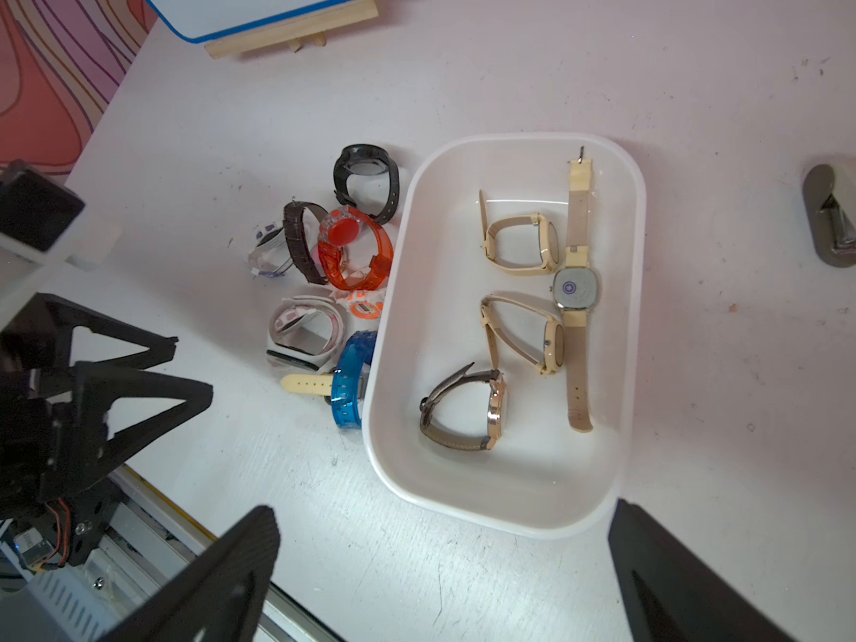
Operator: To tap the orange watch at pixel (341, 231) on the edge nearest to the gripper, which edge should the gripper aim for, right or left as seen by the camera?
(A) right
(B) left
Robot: (A)
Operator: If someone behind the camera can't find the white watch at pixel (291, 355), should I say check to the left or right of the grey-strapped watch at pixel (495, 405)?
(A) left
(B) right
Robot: (A)
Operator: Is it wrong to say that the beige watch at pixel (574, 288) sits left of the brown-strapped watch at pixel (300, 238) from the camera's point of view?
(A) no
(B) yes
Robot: (B)
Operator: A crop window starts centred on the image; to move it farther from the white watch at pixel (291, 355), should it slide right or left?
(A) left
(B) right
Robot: (B)
